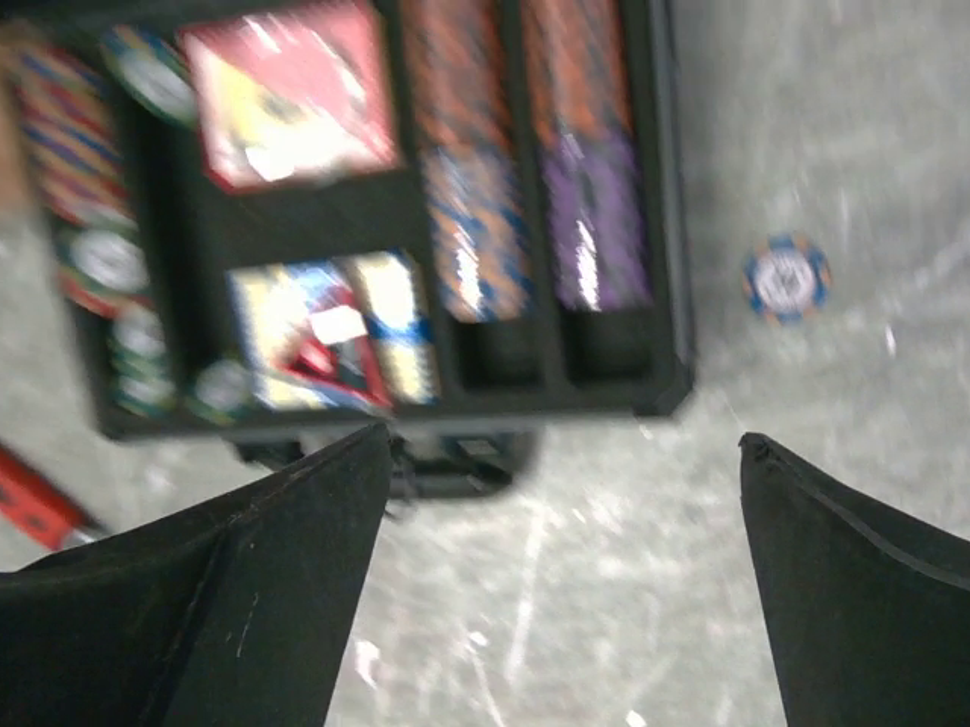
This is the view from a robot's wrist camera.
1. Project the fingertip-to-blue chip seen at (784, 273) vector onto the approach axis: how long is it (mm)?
157
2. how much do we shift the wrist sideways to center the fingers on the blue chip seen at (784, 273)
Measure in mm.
102 to the right
